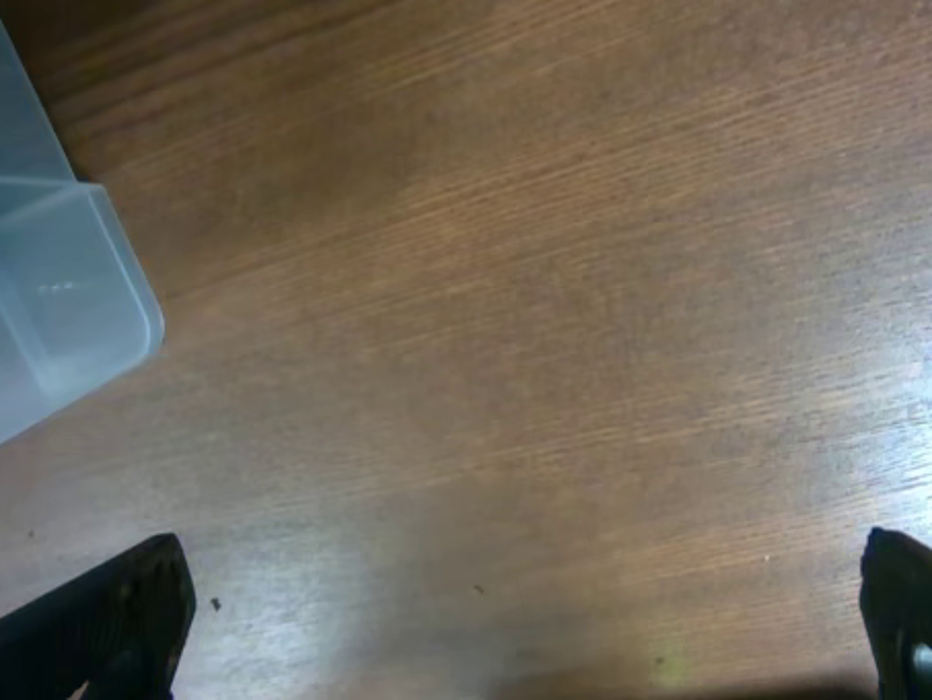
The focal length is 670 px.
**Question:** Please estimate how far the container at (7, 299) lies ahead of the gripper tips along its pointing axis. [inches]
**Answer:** approx. 8 inches

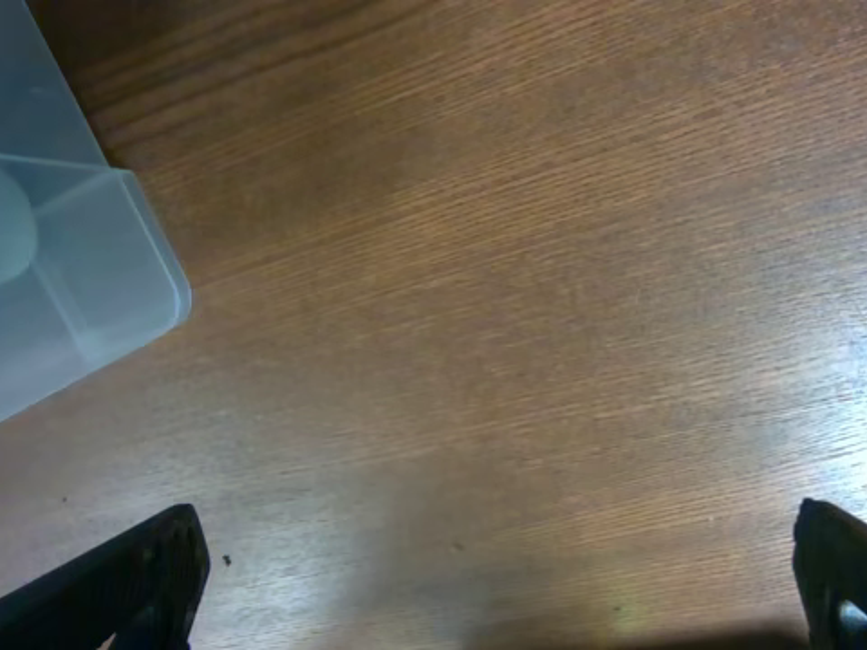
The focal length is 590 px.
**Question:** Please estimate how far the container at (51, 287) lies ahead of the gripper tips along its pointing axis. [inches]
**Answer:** approx. 8 inches

